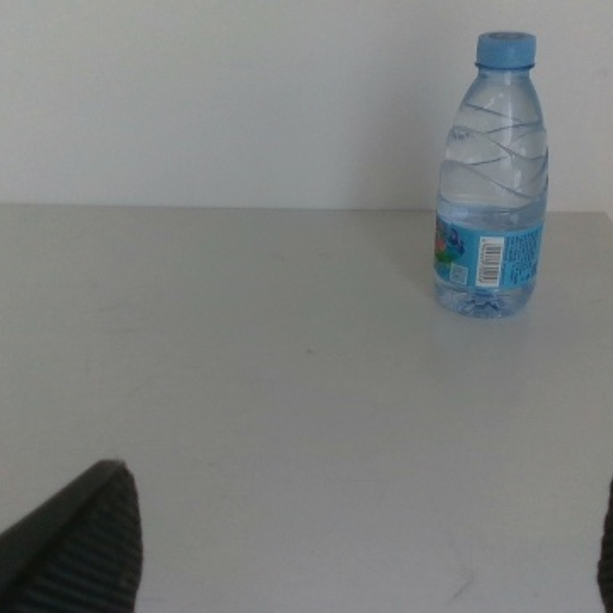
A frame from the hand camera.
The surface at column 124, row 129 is 0.065 m above the table.
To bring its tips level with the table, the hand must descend 0.160 m.
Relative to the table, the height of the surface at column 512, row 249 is 0.054 m.
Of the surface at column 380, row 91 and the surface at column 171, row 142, the surface at column 380, row 91 is higher.
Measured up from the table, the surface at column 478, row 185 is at 0.091 m.
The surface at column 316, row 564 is 0.000 m above the table.
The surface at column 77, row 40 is 0.133 m above the table.
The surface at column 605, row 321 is 0.000 m above the table.
